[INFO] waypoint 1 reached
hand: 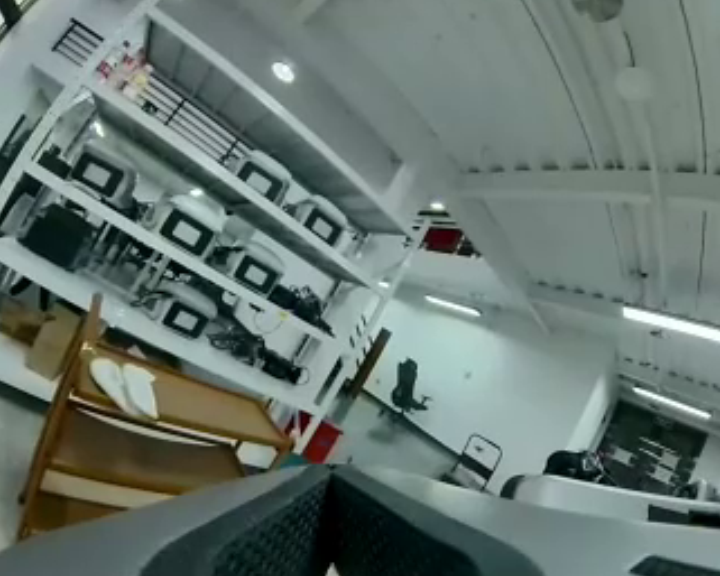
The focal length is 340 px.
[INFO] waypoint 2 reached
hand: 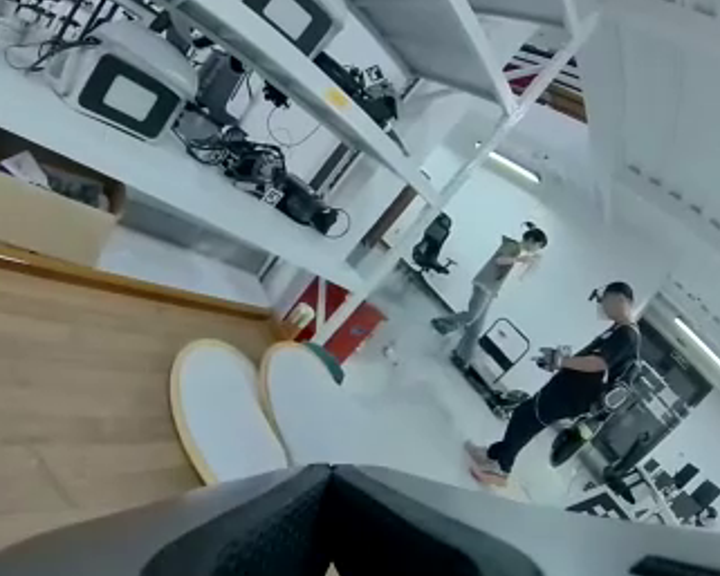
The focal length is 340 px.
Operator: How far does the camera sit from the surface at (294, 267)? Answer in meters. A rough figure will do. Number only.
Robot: 1.6
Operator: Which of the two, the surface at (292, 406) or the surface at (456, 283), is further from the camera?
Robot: surface at (456, 283)
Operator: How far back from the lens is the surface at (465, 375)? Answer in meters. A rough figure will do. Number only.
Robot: 3.8
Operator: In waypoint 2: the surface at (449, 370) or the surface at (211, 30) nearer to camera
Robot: surface at (211, 30)
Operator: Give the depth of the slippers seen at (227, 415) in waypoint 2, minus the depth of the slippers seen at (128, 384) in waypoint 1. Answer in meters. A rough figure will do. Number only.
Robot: -0.4
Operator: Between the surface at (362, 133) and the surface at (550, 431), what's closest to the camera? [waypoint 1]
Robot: surface at (362, 133)
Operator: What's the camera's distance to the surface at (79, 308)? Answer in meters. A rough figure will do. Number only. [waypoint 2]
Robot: 0.2
